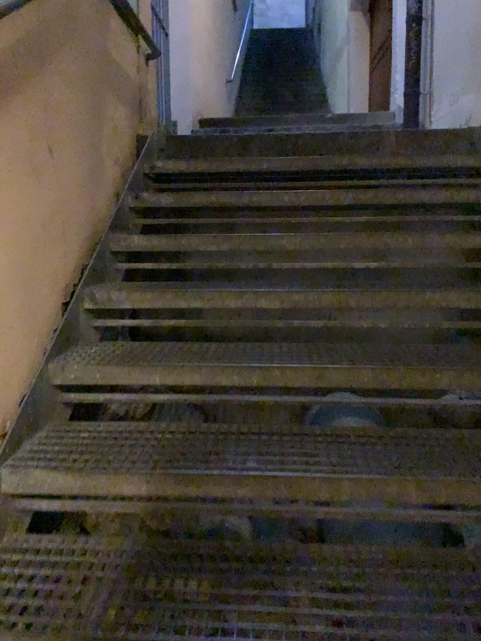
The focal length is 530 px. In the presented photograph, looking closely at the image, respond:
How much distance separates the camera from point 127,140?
2615 millimetres

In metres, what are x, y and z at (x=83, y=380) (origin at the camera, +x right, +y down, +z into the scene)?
(-0.43, 0.18, 1.45)

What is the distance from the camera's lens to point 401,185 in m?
2.28

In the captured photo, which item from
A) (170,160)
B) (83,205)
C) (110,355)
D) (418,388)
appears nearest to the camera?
(418,388)

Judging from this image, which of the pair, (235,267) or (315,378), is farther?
(235,267)

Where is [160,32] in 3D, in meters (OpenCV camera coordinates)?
(-0.63, -2.24, 4.23)

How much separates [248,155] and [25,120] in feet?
4.90

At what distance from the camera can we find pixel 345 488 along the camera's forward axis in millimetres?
1137

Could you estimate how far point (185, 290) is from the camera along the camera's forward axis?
174 centimetres

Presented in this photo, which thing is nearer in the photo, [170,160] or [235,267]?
[235,267]

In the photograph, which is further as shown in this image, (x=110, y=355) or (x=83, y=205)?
(x=83, y=205)

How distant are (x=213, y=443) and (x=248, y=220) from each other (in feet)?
3.44

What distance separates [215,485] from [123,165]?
178 centimetres

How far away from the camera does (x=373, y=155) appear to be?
2645 mm

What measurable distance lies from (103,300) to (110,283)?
0.34 feet

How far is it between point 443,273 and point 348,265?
13.0 inches

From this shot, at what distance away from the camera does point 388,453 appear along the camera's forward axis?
1297mm

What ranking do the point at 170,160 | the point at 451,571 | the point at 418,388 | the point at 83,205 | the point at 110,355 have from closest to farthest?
the point at 451,571 < the point at 418,388 < the point at 110,355 < the point at 83,205 < the point at 170,160

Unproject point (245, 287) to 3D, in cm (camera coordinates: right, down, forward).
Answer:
(2, -9, 180)

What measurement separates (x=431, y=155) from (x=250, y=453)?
1.86 m

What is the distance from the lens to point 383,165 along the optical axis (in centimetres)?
249

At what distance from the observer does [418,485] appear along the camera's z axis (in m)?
1.14

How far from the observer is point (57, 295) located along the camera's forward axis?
1.65 meters
